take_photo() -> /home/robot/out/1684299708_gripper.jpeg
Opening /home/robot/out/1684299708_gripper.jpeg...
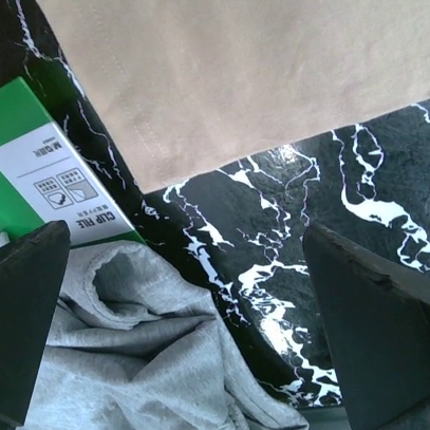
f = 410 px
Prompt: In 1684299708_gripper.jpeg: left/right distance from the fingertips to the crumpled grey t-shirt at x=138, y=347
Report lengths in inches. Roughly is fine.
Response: left 1 inch

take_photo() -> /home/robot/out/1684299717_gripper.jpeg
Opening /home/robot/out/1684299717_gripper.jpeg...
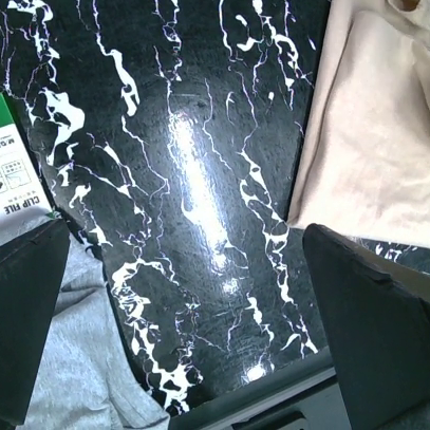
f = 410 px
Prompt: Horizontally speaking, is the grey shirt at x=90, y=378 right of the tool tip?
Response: no

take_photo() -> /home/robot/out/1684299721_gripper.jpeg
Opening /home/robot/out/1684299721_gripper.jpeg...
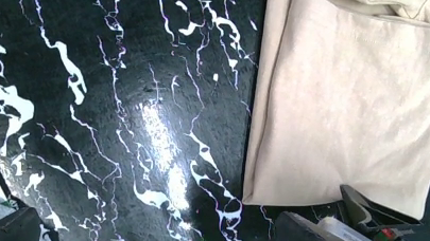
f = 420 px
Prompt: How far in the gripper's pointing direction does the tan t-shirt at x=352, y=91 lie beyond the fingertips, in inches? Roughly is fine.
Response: 9 inches

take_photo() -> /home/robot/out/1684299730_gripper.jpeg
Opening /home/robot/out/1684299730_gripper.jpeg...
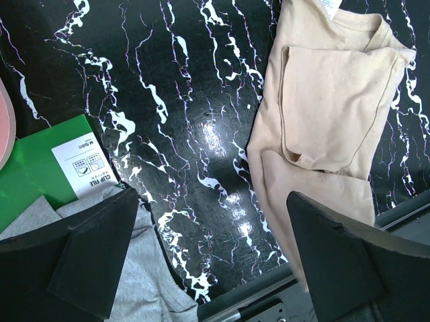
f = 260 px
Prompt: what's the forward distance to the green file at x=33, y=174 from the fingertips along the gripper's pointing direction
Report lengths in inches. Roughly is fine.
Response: 4 inches

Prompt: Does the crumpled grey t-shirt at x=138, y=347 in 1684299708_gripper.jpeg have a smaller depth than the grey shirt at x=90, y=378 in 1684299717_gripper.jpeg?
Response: yes

